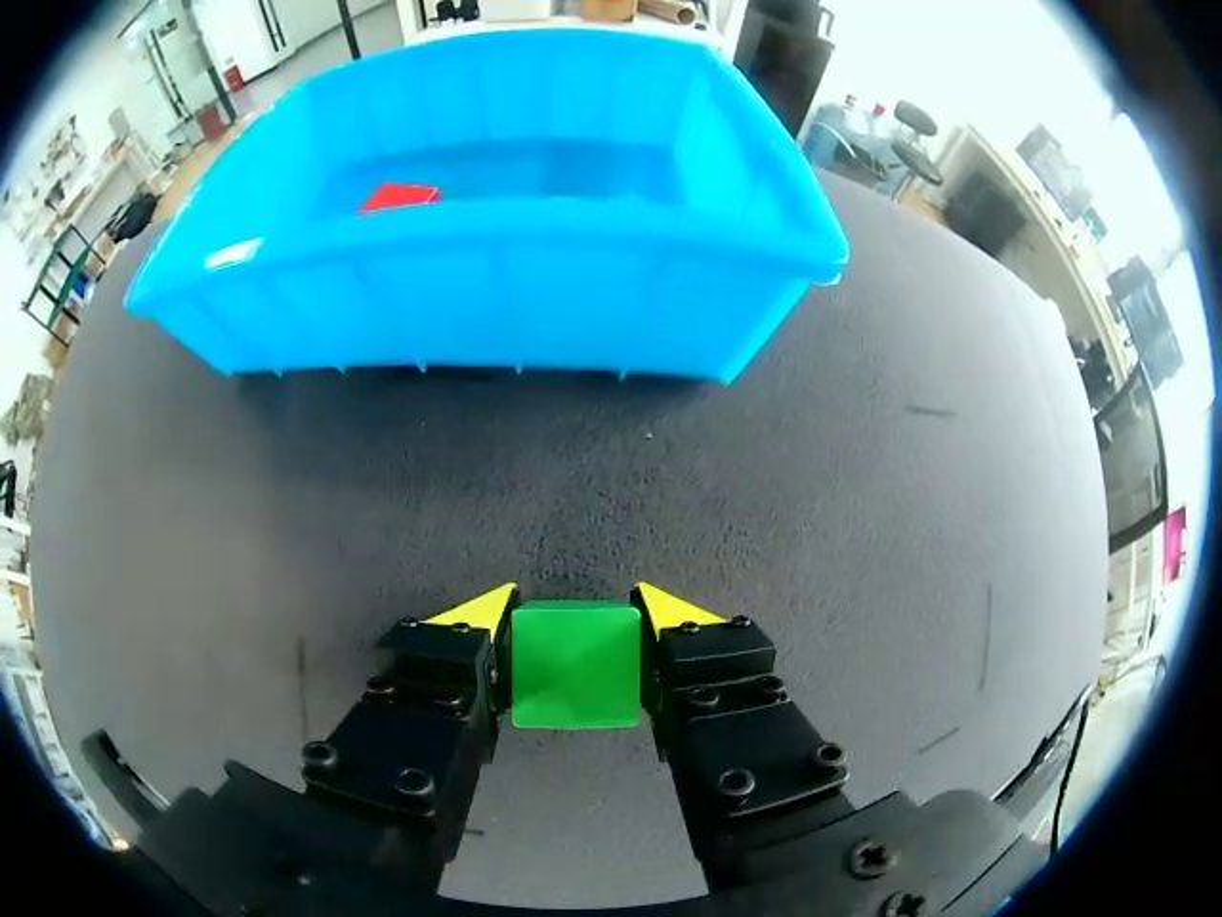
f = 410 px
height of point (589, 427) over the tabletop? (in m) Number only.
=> 0.000
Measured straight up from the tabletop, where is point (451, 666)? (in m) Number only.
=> 0.040
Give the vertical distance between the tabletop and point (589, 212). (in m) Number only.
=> 0.070
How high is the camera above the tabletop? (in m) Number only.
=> 0.121
